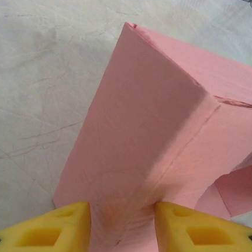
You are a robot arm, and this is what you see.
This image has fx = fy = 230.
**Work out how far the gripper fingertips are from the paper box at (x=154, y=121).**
44mm

